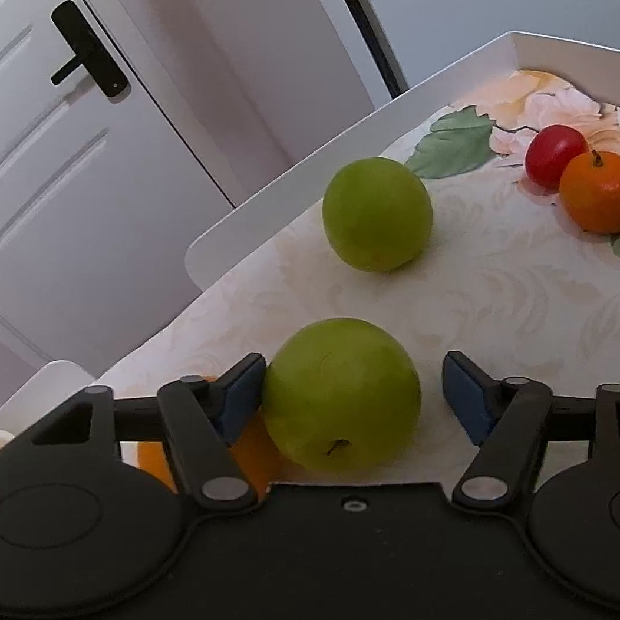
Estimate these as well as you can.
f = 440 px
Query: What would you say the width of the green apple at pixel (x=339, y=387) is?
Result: 5.0 centimetres
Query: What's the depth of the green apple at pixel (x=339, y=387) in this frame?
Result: 12.6 centimetres
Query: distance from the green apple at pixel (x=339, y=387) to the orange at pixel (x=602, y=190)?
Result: 12.9 centimetres
